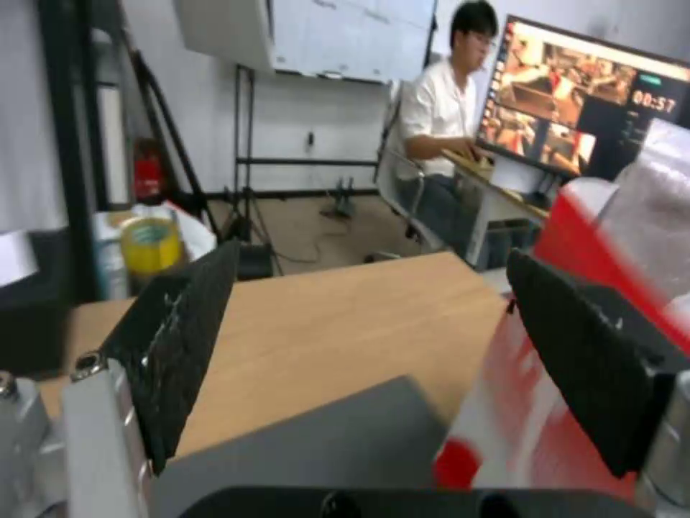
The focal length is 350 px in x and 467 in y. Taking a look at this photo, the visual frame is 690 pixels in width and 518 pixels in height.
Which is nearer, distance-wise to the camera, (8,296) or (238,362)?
(8,296)

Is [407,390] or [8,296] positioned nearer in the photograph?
[8,296]

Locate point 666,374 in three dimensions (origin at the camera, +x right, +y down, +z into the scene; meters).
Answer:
(0.066, 0.018, 0.070)

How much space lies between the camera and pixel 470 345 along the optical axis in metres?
0.619

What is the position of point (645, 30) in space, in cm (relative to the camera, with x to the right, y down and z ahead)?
(319.7, -180.2, 365.3)

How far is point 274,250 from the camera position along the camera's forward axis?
2.449 m

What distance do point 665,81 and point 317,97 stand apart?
225.7cm

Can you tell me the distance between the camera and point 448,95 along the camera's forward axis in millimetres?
1951

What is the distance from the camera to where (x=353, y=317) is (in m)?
0.616

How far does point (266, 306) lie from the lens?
0.591 m

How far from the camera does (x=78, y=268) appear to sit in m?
0.622

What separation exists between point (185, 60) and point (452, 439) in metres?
2.620

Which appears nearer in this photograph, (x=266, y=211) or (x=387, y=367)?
(x=387, y=367)

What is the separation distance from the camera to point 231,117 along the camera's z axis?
8.767ft

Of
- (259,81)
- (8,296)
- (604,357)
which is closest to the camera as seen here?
(604,357)

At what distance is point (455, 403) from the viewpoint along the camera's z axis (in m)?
0.507

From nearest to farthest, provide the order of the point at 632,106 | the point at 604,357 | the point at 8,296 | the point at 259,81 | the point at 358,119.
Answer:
the point at 604,357
the point at 8,296
the point at 632,106
the point at 259,81
the point at 358,119

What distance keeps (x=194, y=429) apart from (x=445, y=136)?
6.155ft

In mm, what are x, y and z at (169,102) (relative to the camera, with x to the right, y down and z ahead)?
(-1228, -820, 2439)

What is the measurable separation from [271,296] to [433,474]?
1.119 feet

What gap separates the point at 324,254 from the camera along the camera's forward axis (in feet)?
8.376

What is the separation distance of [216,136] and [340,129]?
3.457ft

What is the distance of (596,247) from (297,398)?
14.12 inches
